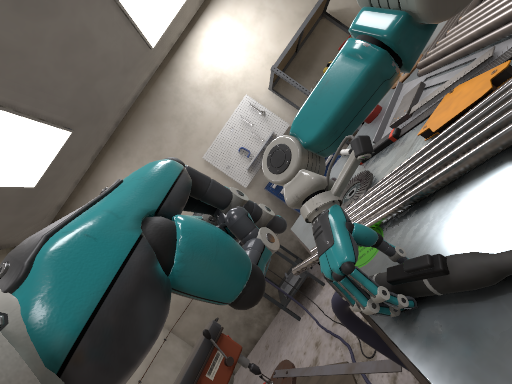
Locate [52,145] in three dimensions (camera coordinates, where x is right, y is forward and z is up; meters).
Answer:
(-1.809, 1.994, 0.413)

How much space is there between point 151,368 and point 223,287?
2809 mm

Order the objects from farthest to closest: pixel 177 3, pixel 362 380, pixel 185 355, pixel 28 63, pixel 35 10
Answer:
1. pixel 185 355
2. pixel 177 3
3. pixel 28 63
4. pixel 35 10
5. pixel 362 380

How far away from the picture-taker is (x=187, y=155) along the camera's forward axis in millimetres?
2631

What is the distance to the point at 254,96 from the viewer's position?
262.8cm

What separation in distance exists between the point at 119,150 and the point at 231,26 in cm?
195.6

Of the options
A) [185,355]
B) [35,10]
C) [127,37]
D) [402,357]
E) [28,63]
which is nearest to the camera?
[402,357]

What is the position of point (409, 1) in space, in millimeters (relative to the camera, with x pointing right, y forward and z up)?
(117, 171, 145)

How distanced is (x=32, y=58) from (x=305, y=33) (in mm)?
2458

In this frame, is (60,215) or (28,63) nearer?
(28,63)

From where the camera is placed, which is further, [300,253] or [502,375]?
[300,253]

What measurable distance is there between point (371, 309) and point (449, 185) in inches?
6.23

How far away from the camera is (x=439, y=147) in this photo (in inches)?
10.41

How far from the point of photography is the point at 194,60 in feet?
8.608

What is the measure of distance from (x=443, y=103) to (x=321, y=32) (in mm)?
2935

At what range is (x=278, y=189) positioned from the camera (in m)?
2.174

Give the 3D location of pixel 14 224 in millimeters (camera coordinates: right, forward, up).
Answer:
(-2376, 2206, -320)

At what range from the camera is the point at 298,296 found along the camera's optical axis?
2.443m

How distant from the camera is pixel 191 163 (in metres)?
2.632

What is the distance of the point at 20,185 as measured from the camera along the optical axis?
1958mm

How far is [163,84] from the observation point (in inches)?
103.34

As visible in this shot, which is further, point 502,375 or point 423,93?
point 423,93

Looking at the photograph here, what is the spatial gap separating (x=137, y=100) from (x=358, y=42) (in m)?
2.987
